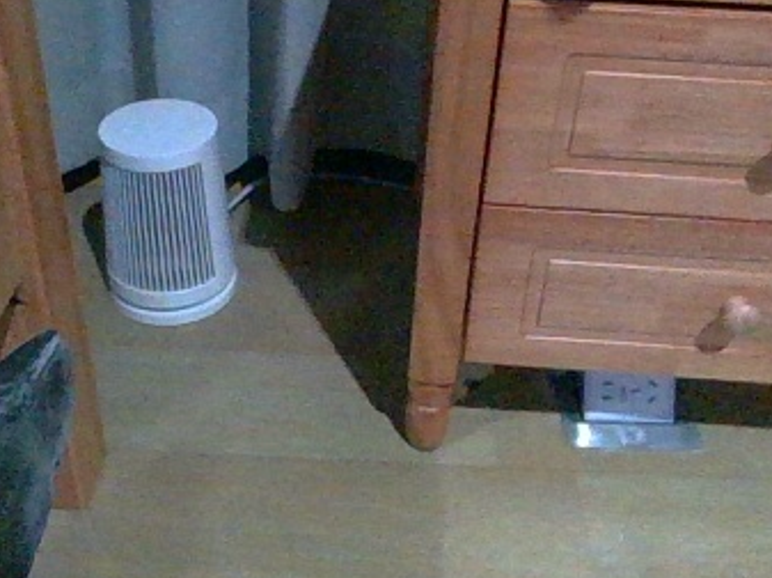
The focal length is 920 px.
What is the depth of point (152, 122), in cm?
89.1
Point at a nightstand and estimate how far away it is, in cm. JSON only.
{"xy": [766, 30], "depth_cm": 55.1}
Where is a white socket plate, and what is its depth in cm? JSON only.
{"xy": [628, 400], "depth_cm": 83.1}
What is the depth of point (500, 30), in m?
0.56
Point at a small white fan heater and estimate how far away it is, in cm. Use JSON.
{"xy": [166, 209], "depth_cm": 86.5}
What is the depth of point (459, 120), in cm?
58.8
